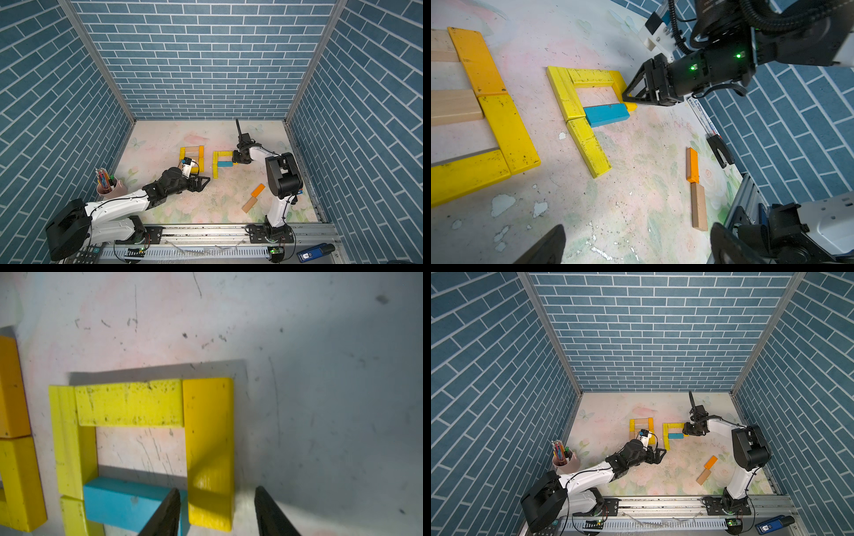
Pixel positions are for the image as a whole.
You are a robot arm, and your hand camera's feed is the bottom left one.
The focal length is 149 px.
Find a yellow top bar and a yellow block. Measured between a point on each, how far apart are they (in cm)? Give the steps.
Yellow top bar: pixel (129, 404), depth ~ 10.5 cm
Yellow block: pixel (208, 443), depth ~ 9.4 cm
Difference across the image ~ 6.1 cm
Depth difference = 10.5 - 9.4 = 1.1 cm
Straight-line distance = sqrt(difference across the image**2 + depth difference**2) = sqrt(6.1**2 + 1.1**2) = 6.2 cm
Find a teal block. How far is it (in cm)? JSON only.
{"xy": [127, 500], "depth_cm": 11.5}
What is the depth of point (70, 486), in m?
0.130
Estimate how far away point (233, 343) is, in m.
0.098
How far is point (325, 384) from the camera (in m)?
0.087
